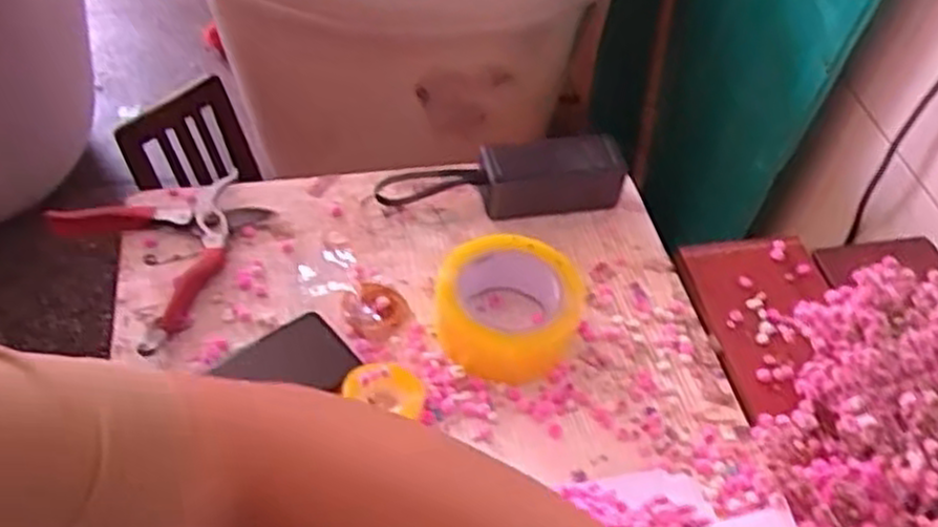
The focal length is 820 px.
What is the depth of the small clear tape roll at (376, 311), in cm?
67.1
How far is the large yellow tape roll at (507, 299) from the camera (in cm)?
65.8
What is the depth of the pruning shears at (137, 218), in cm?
71.3
